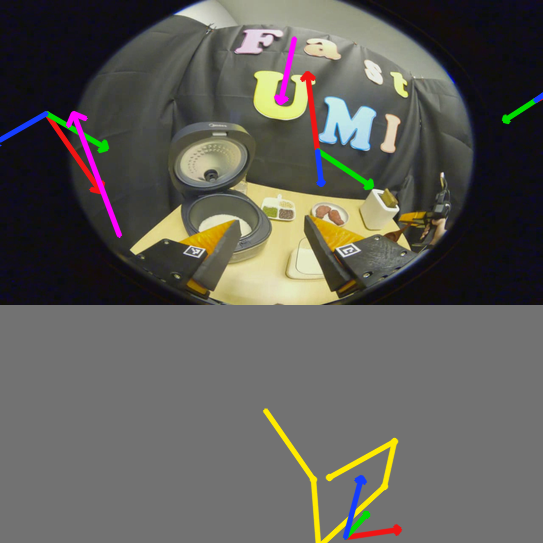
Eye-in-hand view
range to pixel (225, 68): 447 millimeters
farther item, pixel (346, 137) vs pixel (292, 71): pixel (346, 137)
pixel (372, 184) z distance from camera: 590 millimeters
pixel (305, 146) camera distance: 560 millimeters
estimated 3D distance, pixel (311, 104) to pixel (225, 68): 418 millimeters
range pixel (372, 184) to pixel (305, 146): 479 millimeters
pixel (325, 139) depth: 537 millimeters
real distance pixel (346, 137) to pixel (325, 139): 102 millimeters
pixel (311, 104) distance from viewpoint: 495 millimeters
